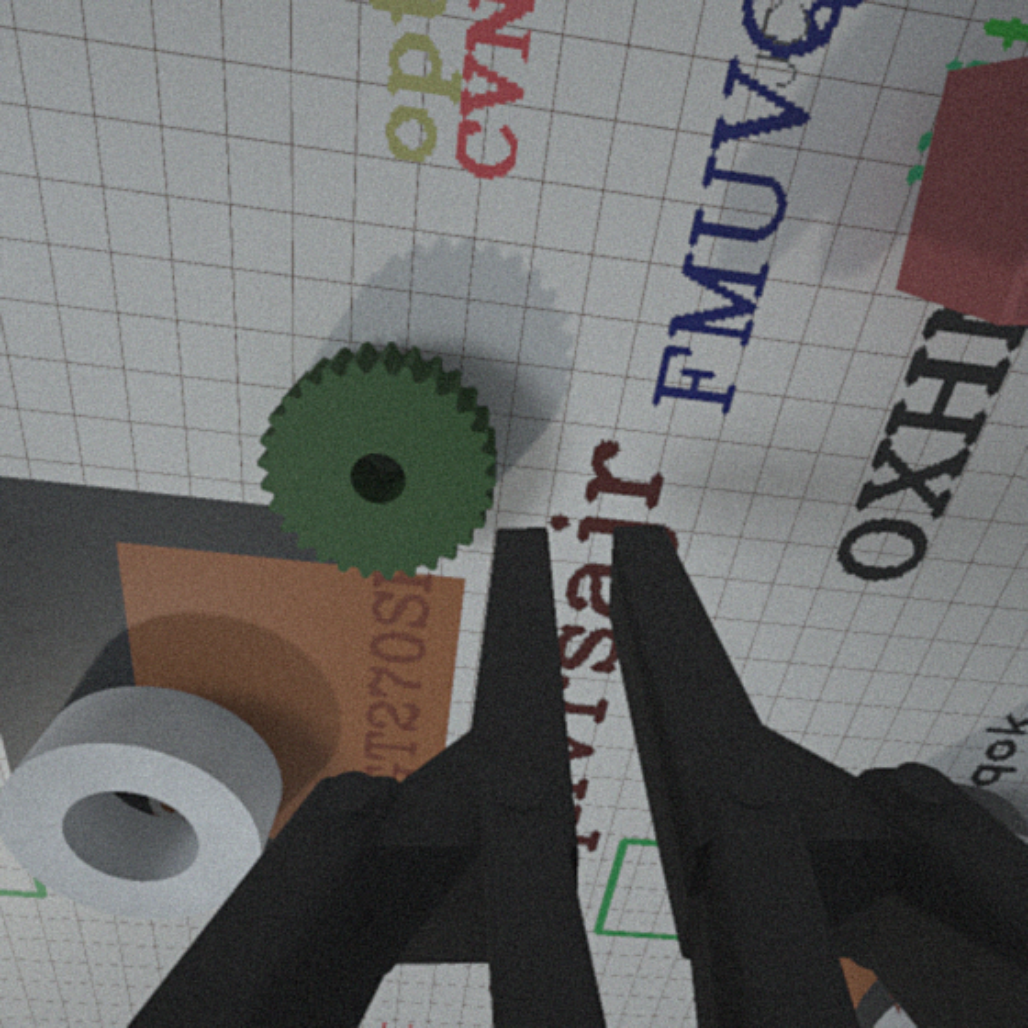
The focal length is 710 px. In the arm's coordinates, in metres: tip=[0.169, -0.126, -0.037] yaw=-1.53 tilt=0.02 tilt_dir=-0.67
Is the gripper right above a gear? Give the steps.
Gear: at (366, 494)
Where the gripper would land: (560, 473)
Gap right in the image ≈ -0.039 m
Gap up in the image ≈ 0.003 m
Image right, in the arm's axes = (cos(yaw), sin(yaw)) = (cos(-1.53), sin(-1.53)) = (0.041, -0.999)
Image up, in the arm's axes = (-sin(yaw), cos(yaw)) = (0.999, 0.041)
Move = gap right × image right + gap up × image up = -0.039 × (0.041, -0.999) + 0.003 × (0.999, 0.041) = (0.001, 0.039) m
New position = tip + move = (0.169, -0.126) + (0.001, 0.039) = (0.170, -0.087) m
Distance to move = √(0.001² + 0.039²) = 0.039 m
Lined up (within 0.02 m)? 0.039 ≥ 0.02, so no
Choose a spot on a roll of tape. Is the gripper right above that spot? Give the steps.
Roll of tape: at (129, 841)
Where the gripper would land: (560, 473)
Gap right in the image ≈ -0.113 m
Gap up in the image ≈ -0.098 m
Image right, in the arm's axes = (cos(yaw), sin(yaw)) = (cos(-1.53), sin(-1.53)) = (0.041, -0.999)
Image up, in the arm's axes = (-sin(yaw), cos(yaw)) = (0.999, 0.041)
Move = gap right × image right + gap up × image up = -0.113 × (0.041, -0.999) + (-0.098) × (0.999, 0.041) = (-0.103, 0.109) m
New position = tip + move = (0.169, -0.126) + (-0.103, 0.109) = (0.066, -0.017) m
Distance to move = √((-0.103)² + 0.109²) = 0.150 m
Lined up (within 0.02 m)? 0.150 ≥ 0.02, so no
